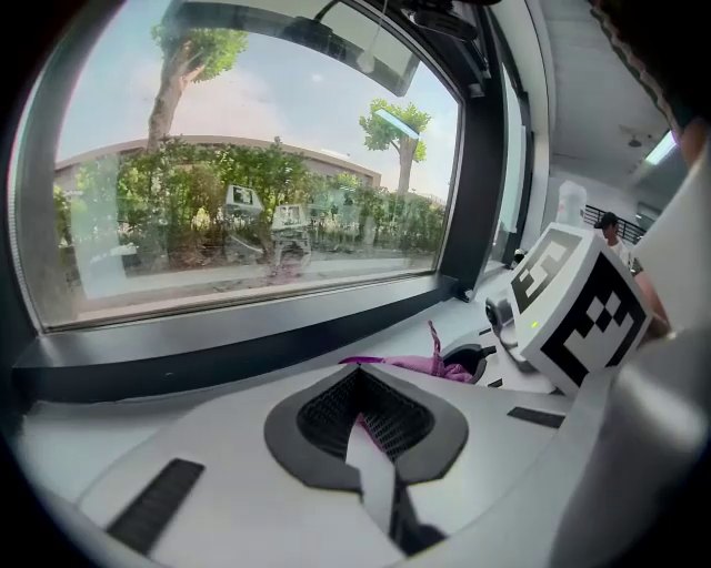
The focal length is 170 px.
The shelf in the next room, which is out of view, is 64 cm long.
Determine whether the spot at pixel (283, 295) is positioned at a distance of less than 0.4 m from the camera. -> Yep
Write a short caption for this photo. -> Gripper camera view beside a large window
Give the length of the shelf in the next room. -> 64 cm
Which one is farther, camera-wise: the spot at pixel (222, 369) or the spot at pixel (426, 173)? -> The spot at pixel (426, 173)
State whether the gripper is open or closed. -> The gripper looks open, with a gap between its jaws.
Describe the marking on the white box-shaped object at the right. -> It has black and white square marker patterns on its faces.
Find how much deeper the spot at pixel (362, 270) is than the dark rail at (223, 347) in this image. No need to be exact. -> Around 0.19 m
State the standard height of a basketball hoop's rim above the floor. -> A standard basketball rim is 10 feet, or about 3.05 metres, above the floor.
